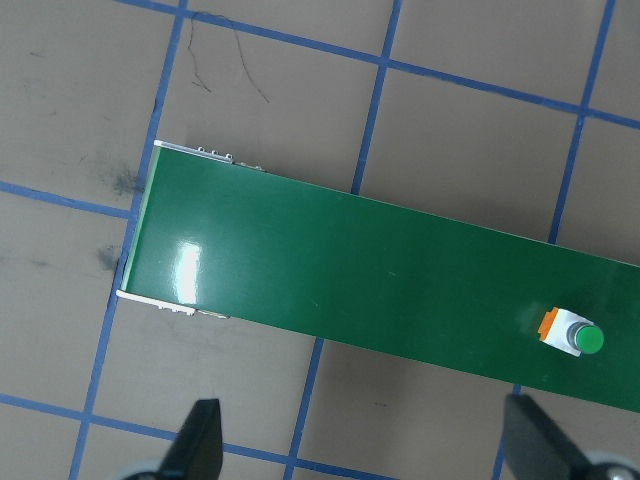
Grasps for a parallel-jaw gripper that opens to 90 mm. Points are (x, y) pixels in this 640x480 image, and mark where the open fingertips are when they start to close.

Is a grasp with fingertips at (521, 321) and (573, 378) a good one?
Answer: No

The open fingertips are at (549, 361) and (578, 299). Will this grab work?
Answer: Yes

